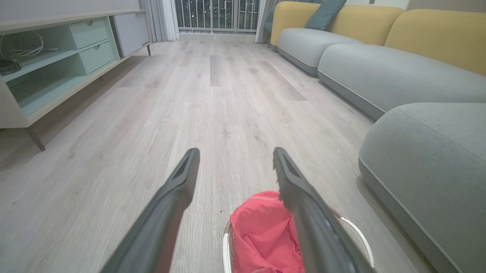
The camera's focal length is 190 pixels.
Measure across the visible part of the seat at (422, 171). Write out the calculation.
Real size: about 44.4 cm
Opposite edges: (422, 102), (422, 252)
Size in pixels = 252 - 102 = 150 px
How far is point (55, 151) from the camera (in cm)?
83.5
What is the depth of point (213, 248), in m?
0.530
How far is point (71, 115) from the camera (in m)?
1.115
